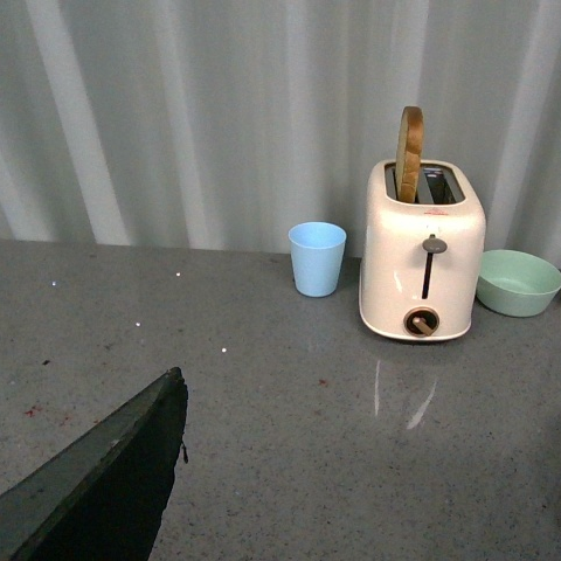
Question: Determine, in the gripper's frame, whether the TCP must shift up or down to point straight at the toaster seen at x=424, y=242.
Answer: down

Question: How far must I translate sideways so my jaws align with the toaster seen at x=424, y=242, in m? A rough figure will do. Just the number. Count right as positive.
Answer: 0.08

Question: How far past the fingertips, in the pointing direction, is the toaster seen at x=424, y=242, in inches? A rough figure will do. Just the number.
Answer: 14

